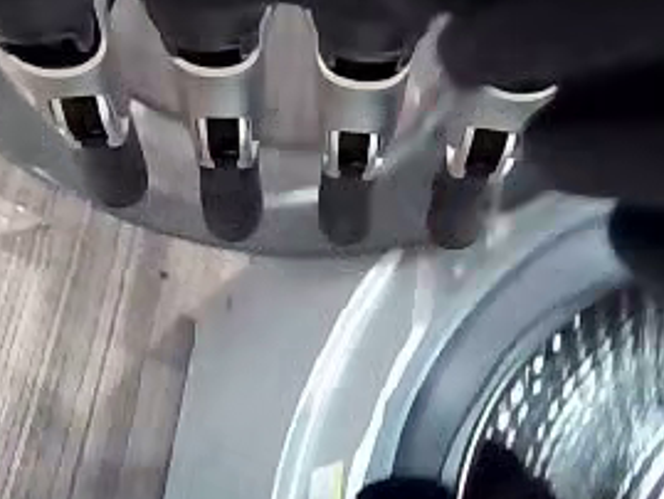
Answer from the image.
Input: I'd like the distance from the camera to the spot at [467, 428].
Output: 0.455 m
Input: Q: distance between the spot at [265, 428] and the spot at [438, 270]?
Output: 0.190 m
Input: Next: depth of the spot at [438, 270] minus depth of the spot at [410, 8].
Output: 0.417 m
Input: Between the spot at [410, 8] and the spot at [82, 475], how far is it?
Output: 0.595 m
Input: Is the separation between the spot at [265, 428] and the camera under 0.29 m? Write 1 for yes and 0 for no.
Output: 0
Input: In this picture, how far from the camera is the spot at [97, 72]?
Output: 0.149 m
